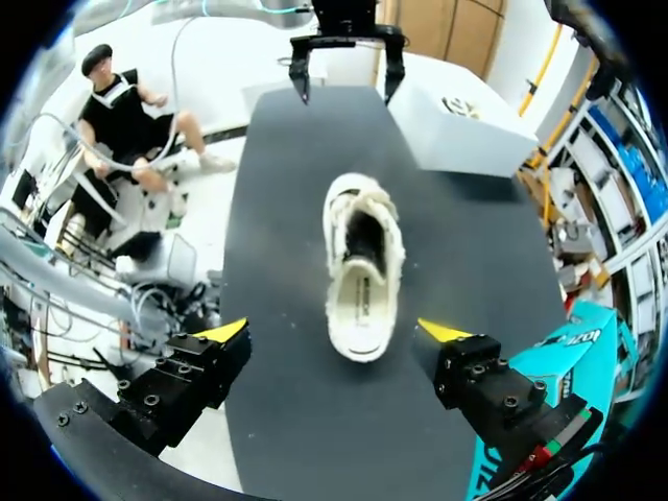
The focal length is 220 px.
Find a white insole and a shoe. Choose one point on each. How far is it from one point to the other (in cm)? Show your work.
White insole: pixel (360, 326), depth ≈ 24.7 cm
Shoe: pixel (362, 234), depth ≈ 25.9 cm
Difference across the image ≈ 10.8 cm
Depth difference = 25.9 - 24.7 = 1.2 cm
Straight-line distance = √(difference across the image² + depth difference²) = √(10.8² + 1.2²) = 10.9 cm
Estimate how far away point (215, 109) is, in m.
1.277
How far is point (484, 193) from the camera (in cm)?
38.2
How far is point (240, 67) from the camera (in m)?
1.010
